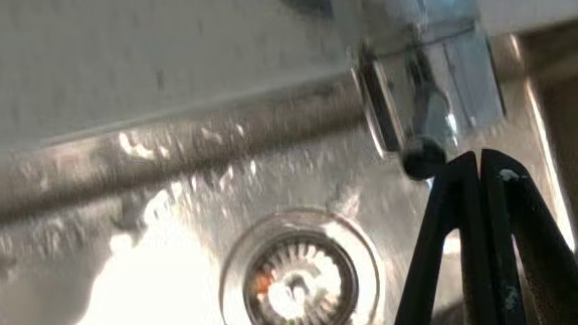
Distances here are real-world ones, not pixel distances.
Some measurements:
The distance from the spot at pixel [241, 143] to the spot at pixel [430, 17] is 31 cm.
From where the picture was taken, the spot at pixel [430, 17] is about 19 cm away.
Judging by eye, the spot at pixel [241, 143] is 48 cm from the camera.
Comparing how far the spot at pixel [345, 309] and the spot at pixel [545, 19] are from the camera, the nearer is the spot at pixel [545, 19].
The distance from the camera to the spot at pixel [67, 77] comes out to 26 cm.
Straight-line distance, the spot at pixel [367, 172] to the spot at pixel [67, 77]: 29 cm.
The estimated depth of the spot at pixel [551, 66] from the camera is 49 cm.
